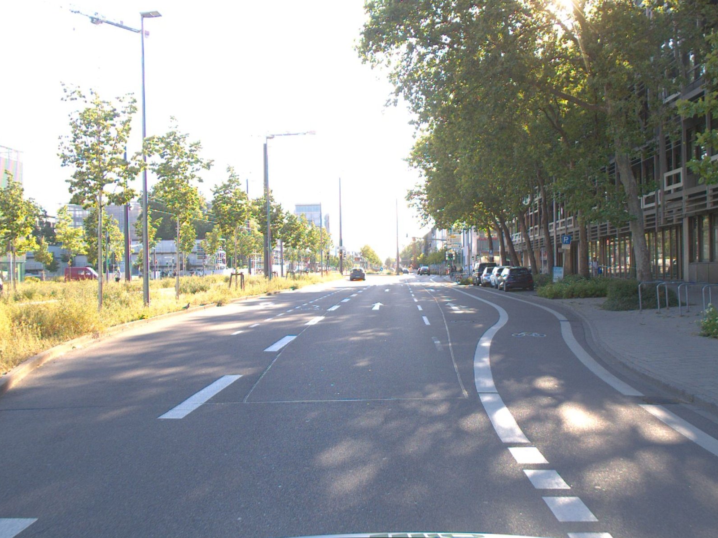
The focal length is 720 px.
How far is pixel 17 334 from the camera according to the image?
13250 mm

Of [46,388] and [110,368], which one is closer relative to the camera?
[46,388]

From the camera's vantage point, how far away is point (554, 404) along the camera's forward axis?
825 cm

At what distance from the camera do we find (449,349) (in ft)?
45.6

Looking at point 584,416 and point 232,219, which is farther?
point 232,219

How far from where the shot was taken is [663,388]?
31.0 feet

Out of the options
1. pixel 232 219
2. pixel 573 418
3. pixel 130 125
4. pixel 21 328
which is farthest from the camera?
pixel 232 219

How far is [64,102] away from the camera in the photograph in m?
18.4

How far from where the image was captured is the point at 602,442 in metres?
6.40

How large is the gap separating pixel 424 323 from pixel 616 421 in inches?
503

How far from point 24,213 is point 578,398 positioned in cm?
3502

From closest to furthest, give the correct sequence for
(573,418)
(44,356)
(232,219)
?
(573,418) < (44,356) < (232,219)

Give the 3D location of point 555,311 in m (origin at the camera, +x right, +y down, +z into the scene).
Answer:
(6.78, 1.39, 24.77)

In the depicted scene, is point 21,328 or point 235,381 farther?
point 21,328

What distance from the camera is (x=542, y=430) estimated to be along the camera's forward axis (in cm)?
695

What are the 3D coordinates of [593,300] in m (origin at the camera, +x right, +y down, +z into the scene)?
(9.38, 1.18, 28.56)

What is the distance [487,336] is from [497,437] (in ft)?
32.1

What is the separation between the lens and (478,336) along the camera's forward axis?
16.3 meters

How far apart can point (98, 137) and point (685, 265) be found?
91.6 ft

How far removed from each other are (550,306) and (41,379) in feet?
67.9

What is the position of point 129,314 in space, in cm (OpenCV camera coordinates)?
(-618, 118, 1978)

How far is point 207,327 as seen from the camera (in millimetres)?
19155

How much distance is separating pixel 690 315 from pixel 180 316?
48.7 ft
